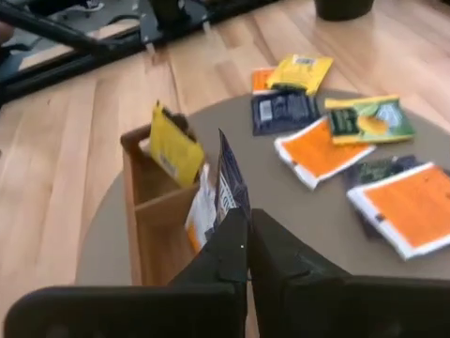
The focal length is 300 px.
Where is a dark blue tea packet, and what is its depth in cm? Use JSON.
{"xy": [284, 109], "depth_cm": 35.2}
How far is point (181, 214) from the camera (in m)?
0.28
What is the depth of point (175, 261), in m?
0.27
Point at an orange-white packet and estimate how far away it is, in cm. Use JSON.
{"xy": [317, 159], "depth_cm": 29.6}
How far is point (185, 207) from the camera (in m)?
0.27
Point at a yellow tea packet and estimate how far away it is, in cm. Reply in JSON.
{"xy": [300, 71], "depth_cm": 38.0}
